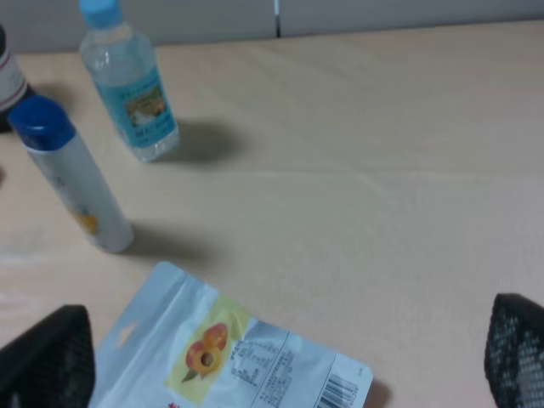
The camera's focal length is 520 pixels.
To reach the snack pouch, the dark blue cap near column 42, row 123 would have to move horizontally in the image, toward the right.
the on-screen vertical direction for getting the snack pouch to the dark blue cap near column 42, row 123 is up
